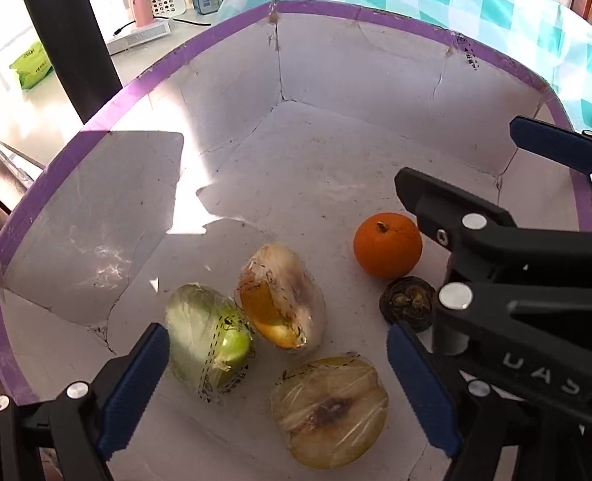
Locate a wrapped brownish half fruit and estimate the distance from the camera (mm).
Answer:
(328, 412), 137 mm

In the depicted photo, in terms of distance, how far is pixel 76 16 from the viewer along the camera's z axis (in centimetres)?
18.6

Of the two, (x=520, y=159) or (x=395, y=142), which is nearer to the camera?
(x=520, y=159)

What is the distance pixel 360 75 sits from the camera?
0.826 ft

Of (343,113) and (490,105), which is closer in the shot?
(490,105)

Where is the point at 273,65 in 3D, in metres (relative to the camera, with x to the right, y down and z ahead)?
(-0.020, -0.169, 0.263)

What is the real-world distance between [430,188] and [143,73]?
179 mm

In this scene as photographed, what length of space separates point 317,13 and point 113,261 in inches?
10.24

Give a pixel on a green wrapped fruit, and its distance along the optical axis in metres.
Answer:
(208, 341), 0.149 metres

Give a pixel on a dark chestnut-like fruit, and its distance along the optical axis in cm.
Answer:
[408, 304], 17.6 cm

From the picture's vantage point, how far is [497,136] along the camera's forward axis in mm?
219

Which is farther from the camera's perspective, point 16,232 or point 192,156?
point 192,156

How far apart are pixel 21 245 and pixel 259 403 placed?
0.168 meters

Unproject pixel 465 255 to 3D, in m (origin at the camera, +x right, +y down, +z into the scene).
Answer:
(0.045, 0.004, 0.074)

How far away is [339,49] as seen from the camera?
0.782 feet

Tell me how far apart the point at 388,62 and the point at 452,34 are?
2.56 inches

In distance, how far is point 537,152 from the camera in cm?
12.4

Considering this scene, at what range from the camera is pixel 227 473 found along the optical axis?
143 mm

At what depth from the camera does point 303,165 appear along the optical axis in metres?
0.264

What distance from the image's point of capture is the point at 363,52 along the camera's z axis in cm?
23.1
